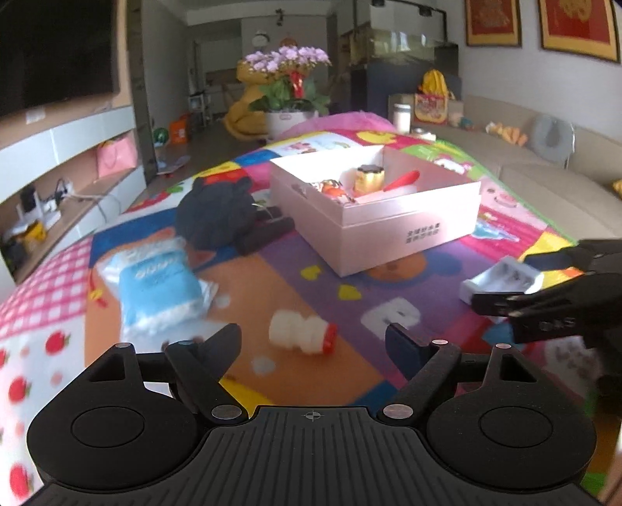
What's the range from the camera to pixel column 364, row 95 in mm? 2167 mm.
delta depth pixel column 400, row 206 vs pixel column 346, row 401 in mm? 91 mm.
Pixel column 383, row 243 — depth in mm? 264 mm.
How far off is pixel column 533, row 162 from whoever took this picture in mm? 1156 mm.
